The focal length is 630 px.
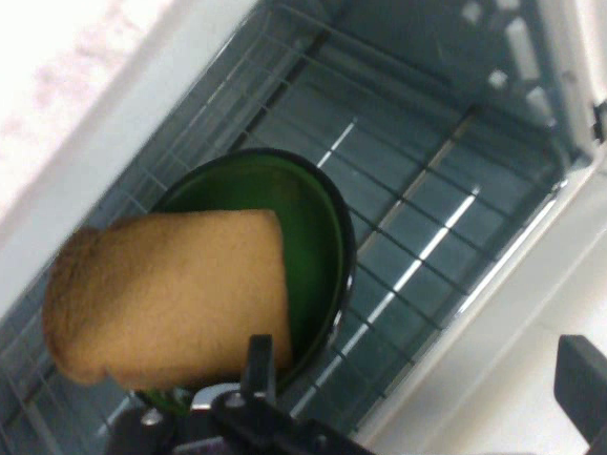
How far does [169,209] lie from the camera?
0.376 m

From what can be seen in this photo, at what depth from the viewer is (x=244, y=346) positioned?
1.120 feet

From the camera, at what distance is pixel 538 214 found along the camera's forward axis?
1.090 ft

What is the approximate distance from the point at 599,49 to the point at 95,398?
15.31 inches

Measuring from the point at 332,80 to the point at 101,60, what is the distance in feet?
1.113

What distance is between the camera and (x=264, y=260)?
14.39 inches

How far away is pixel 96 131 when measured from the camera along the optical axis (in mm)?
140

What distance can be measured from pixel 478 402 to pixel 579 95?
0.501ft

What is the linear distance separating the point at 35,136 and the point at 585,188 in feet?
0.922

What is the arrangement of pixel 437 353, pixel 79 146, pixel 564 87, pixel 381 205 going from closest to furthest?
pixel 79 146
pixel 564 87
pixel 437 353
pixel 381 205

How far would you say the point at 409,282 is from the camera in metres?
0.380

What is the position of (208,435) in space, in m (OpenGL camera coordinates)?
(-0.019, -0.041, -0.126)

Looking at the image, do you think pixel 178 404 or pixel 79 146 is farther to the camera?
pixel 178 404

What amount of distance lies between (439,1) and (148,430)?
0.768 feet

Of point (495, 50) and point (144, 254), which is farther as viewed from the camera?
point (144, 254)

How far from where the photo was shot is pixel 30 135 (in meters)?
0.127

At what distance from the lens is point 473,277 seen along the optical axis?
0.354 metres

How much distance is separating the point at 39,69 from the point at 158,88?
32mm

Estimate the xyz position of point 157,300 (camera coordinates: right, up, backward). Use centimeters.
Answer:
(-8.0, -4.0, -34.9)

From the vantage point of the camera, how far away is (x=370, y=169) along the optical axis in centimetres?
42.0

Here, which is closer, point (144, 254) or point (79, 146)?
point (79, 146)

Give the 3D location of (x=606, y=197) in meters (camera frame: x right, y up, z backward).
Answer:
(0.151, 0.015, -0.318)

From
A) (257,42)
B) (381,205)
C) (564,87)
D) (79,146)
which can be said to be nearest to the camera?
(79,146)
